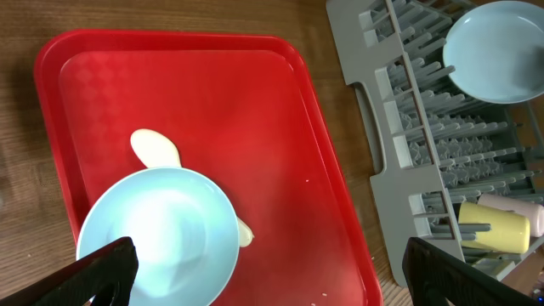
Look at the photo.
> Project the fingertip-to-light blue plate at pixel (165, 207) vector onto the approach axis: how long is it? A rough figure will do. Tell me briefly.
133 millimetres ahead.
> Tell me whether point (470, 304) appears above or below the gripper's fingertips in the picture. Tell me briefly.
In the picture, point (470, 304) is below the gripper's fingertips.
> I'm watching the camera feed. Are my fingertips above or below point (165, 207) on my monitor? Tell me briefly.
The fingertips appear below point (165, 207) in the photo.
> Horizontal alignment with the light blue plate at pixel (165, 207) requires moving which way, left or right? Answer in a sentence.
The answer is left.
